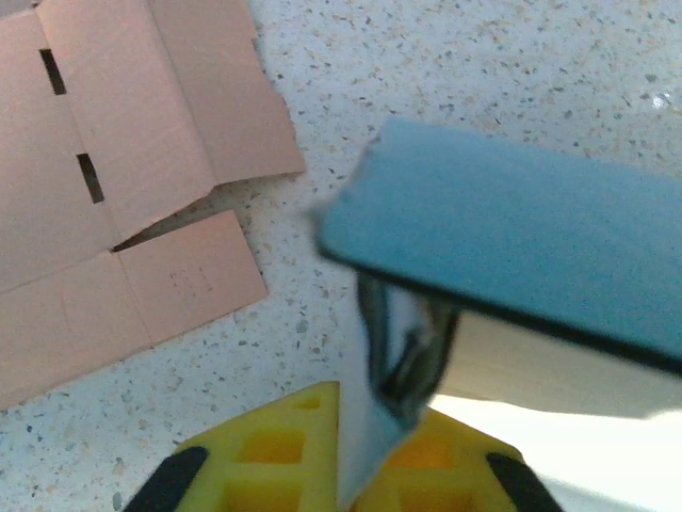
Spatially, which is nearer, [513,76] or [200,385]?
[200,385]

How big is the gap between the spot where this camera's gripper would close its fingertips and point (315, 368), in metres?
0.055

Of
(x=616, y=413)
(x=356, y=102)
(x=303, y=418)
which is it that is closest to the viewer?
(x=303, y=418)

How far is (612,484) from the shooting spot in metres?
0.131

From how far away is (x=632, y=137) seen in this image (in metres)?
0.162

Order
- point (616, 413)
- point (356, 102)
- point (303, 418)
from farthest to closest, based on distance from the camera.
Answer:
point (356, 102) → point (616, 413) → point (303, 418)

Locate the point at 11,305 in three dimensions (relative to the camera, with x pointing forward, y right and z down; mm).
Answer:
(145, -117, 18)

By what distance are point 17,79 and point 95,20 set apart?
3.8cm

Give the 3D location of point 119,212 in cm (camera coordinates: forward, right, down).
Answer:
(14.7, -7.9, -1.5)

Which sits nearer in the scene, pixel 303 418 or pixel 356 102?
pixel 303 418

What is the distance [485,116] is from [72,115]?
0.519 ft

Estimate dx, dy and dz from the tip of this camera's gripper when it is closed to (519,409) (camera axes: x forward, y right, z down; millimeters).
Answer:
(45, 59, 17)

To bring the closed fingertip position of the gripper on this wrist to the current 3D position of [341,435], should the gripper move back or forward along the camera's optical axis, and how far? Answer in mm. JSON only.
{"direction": "back", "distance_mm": 20}

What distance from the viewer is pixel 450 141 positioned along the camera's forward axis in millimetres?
164

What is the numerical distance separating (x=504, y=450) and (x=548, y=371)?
87 mm

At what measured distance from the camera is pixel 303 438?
7.0 cm

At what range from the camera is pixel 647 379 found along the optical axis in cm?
13.5

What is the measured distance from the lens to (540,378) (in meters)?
0.138

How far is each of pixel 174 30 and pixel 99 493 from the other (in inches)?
6.44

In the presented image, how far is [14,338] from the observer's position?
14.7 cm

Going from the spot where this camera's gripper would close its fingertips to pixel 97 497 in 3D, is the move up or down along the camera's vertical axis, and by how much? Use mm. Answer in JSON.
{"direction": "down", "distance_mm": 48}

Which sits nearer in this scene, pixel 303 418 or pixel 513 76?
pixel 303 418

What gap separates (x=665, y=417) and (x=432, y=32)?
16.7cm

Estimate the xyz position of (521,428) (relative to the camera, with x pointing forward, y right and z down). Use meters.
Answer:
(0.137, 0.060, 0.058)

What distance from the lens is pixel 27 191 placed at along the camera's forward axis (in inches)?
5.86

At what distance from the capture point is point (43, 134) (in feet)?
0.496

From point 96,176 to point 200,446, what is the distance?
0.407 ft
